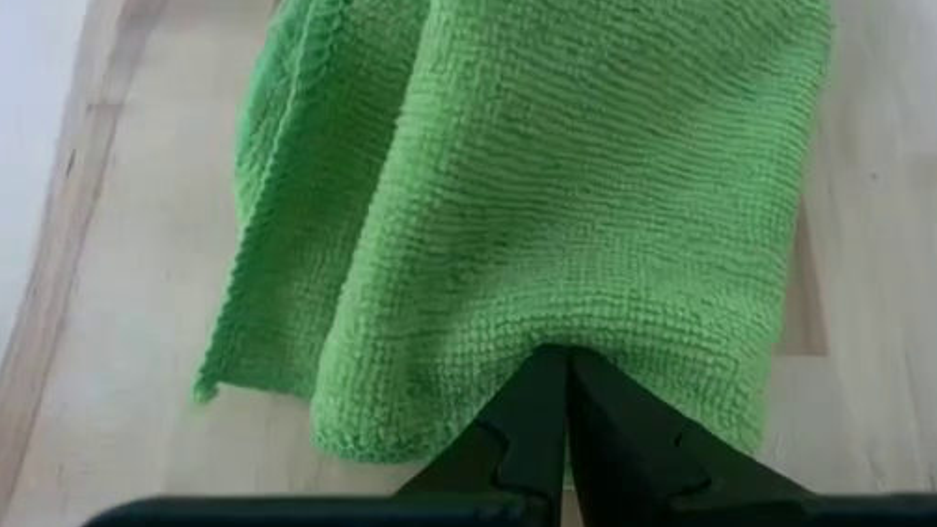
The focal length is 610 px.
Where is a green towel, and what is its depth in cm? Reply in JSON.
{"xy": [526, 133], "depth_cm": 10.6}
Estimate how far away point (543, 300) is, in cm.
10.6
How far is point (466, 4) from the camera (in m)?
0.100
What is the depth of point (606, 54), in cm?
10.8
